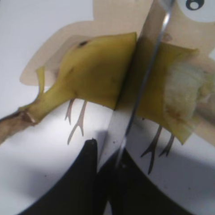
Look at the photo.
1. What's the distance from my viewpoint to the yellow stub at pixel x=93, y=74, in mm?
115 mm.
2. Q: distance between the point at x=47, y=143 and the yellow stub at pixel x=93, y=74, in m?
0.047 m.
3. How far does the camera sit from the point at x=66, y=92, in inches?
4.6 in.
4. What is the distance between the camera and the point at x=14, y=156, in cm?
12.5 cm.
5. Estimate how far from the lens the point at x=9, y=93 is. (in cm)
12.3 cm.
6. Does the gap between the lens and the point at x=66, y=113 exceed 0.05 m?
Yes.
